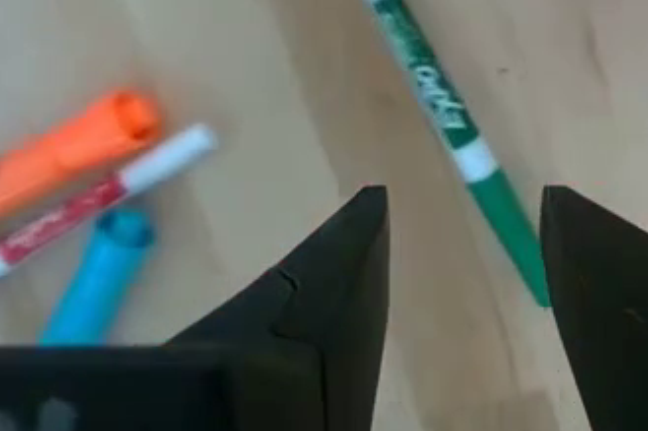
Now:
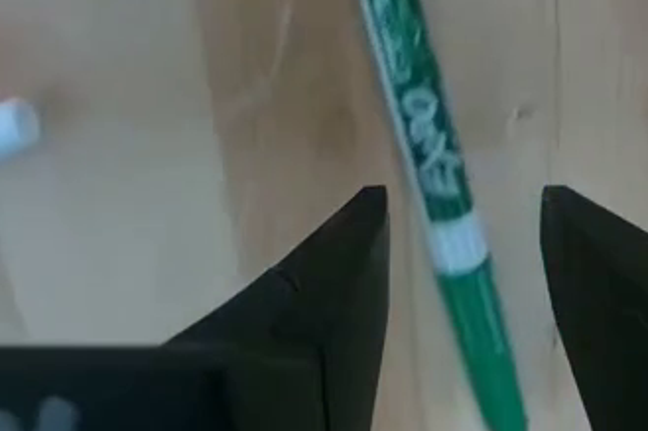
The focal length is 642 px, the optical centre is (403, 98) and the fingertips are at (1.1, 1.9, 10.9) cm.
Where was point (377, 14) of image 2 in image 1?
[385, 26]
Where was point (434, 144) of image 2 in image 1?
[441, 98]
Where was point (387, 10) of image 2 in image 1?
[391, 23]
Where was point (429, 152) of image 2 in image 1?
[440, 103]
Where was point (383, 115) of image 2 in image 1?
[404, 83]
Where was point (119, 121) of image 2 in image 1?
[258, 123]
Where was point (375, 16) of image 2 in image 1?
[384, 28]
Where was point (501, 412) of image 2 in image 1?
[536, 276]
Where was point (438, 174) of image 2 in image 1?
[448, 116]
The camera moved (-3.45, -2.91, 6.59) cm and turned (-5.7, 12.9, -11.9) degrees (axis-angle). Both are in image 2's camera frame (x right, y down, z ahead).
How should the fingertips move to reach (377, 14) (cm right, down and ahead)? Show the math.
Match in image 1: (385, 26)
Lens distortion: small
Without the rotation = (385, 26) rotated by (5.7, -12.9, 11.9) degrees = (259, -60)
Shift in x = 259 - 377 = -118 px
Pixels from centre = 259 - 403 = -144 px
Depth = (focal length * move right - pixels from centre * move ahead) / shift = (642 * (-3.45) - (-144) * 6.59) / (-118) = (-2214.9 - (-948.96)) / (-118) = -1265.94 / (-118) = 10.7 cm
Right of the camera = (x - centre x) * depth / focal length = (377 - 403) * 10.7 / 642 = -0.4 cm
Down from the camera = (y - centre y) * depth / focal length = (14 - 98) * 10.7 / 642 = -1.4 cm
Offset = (right, down, depth) - fingertips = (-0.4, -1.4, 10.7) - (1.1, 1.9, 10.9) = (-1.5, -3.3, -0.2) cm
Between the fingers? no
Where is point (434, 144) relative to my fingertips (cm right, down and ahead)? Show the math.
Match in image 1: (441, 98)
Lens distortion: small
Without the rotation = (441, 98) rotated by (5.7, -12.9, 11.9) degrees = (302, 27)
Shift in x = 302 - 434 = -132 px
Pixels from centre = 302 - 403 = -101 px
Depth = (focal length * move right - pixels from centre * move ahead) / shift = (642 * (-3.45) - (-101) * 6.59) / (-132) = (-2214.9 - (-665.59)) / (-132) = -1549.31 / (-132) = 11.7 cm
Right of the camera = (x - centre x) * depth / focal length = (434 - 403) * 11.7 / 642 = 0.6 cm
Down from the camera = (y - centre y) * depth / focal length = (144 - 98) * 11.7 / 642 = 0.8 cm
Offset = (right, down, depth) - fingertips = (0.6, 0.8, 11.7) - (1.1, 1.9, 10.9) = (-0.5, -1.1, 0.8) cm
Between the fingers? maybe
